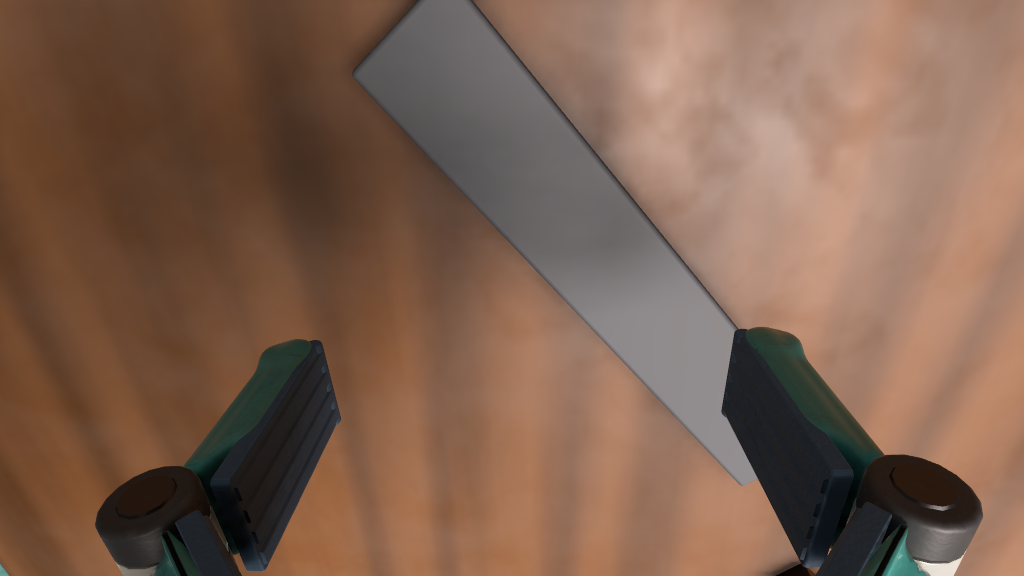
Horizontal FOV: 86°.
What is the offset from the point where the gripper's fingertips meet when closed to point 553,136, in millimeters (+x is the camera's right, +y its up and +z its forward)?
(9, 67, 31)

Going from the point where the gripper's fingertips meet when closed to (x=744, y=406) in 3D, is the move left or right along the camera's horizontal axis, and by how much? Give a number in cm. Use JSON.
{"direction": "right", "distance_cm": 4.8}

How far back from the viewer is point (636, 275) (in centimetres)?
18.7

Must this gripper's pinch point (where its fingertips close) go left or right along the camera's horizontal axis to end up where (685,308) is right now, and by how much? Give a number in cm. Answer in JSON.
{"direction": "right", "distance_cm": 5.7}

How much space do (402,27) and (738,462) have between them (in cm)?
20.4

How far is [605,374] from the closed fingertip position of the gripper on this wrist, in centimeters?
8.9

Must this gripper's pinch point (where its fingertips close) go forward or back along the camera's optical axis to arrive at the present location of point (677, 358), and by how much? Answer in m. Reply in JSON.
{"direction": "forward", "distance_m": 0.067}

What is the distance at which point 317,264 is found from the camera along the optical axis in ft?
0.65

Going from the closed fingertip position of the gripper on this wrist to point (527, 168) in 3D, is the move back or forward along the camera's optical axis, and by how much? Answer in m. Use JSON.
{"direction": "forward", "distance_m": 0.036}

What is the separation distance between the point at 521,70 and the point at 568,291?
0.242ft

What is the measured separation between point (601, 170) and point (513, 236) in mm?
35

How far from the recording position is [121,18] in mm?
161

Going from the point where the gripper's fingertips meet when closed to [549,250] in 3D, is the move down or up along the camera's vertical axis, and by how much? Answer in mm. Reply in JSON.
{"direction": "up", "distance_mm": 34}

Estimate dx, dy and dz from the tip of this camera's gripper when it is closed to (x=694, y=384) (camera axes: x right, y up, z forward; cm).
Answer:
(6.6, -1.6, 7.3)

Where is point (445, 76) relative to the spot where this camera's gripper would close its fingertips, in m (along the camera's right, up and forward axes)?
(-0.023, 0.082, 0.024)

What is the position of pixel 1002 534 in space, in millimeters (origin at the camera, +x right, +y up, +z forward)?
(226, -114, 252)

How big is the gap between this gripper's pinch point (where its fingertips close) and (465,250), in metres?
0.07

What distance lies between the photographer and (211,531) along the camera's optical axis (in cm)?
8.6

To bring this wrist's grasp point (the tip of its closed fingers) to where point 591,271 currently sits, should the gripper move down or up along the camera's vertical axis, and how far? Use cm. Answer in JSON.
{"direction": "up", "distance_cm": 2.7}

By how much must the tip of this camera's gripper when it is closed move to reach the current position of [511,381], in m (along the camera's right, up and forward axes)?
(-0.004, -0.016, 0.085)
